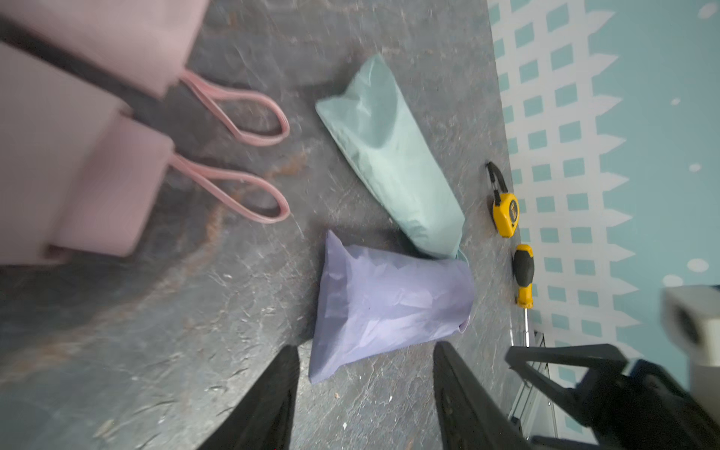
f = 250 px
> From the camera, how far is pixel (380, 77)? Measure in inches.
The camera is 7.9 inches from pixel (380, 77).
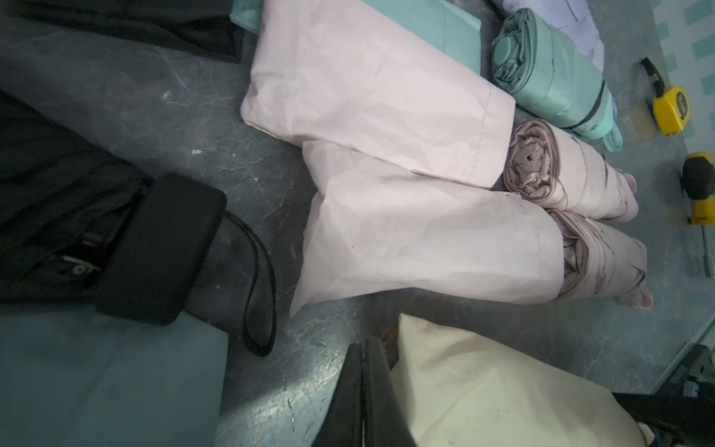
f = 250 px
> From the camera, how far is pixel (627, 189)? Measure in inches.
The camera is 9.6 inches from pixel (627, 189).
